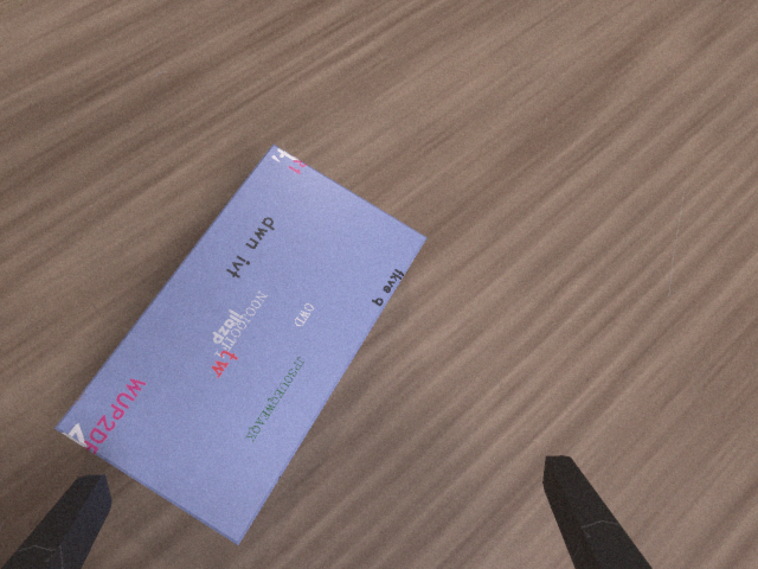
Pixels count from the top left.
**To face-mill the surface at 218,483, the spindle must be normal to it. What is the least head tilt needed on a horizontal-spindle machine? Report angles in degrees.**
90 degrees

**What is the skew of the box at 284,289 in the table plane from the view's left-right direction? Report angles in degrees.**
59 degrees

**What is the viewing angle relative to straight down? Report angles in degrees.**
18 degrees

